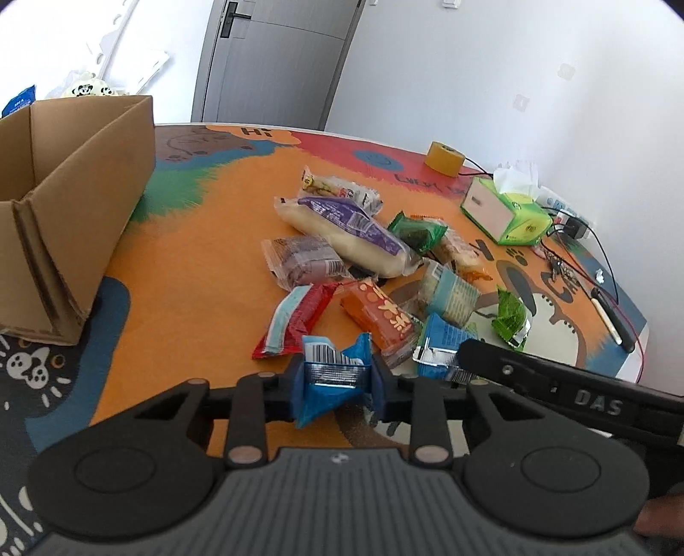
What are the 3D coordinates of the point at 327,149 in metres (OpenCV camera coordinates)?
(-0.019, -0.227, 0.496)

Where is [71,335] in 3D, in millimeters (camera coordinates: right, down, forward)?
(-150, 28, 129)

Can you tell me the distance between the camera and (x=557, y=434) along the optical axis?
2.23 inches

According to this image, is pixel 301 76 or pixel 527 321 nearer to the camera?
pixel 527 321

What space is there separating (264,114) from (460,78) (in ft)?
4.044

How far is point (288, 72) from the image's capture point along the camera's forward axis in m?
1.577

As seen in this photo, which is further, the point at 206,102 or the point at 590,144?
the point at 206,102

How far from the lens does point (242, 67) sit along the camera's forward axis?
1443mm

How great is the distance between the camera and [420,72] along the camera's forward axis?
1112 mm

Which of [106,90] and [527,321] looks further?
[106,90]

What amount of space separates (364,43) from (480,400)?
1.952m

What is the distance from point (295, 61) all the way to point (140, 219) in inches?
71.98

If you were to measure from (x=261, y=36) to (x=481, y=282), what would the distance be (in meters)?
1.835

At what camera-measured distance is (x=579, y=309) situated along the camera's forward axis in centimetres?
35.8

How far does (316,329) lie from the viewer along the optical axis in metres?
0.206

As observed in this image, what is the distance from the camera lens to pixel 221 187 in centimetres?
31.1

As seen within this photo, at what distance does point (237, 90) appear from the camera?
1.533 metres

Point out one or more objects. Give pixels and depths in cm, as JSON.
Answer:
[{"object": "blue snack packet", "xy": [331, 383], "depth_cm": 13.2}, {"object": "colourful table mat", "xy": [180, 265], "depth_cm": 21.2}, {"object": "long purple-and-white bread pack", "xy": [346, 235], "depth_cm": 26.3}, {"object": "yellow tape roll", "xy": [445, 158], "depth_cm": 58.4}, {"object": "green tissue box", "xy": [509, 214], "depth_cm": 37.9}, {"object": "pen", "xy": [606, 320], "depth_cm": 35.6}]
